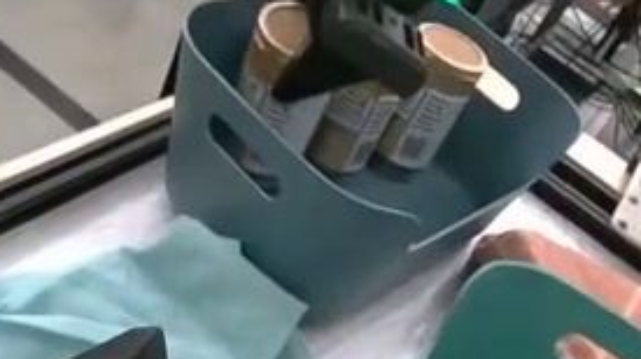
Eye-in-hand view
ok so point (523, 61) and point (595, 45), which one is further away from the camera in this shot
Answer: Point (595, 45) is farther.
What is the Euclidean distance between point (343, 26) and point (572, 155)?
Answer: 46.4 centimeters or so.
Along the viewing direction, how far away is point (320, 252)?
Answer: That's 40.1 centimeters.
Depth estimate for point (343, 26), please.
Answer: I'd say 35.2 centimeters.
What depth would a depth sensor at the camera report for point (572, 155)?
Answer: It's 74.5 centimeters away.
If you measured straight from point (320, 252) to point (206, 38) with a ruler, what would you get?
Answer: Just about 15.1 centimeters.
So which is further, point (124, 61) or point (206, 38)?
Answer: Point (124, 61) sits farther back.
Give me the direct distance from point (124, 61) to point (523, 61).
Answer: Best guess: 168.8 centimeters.
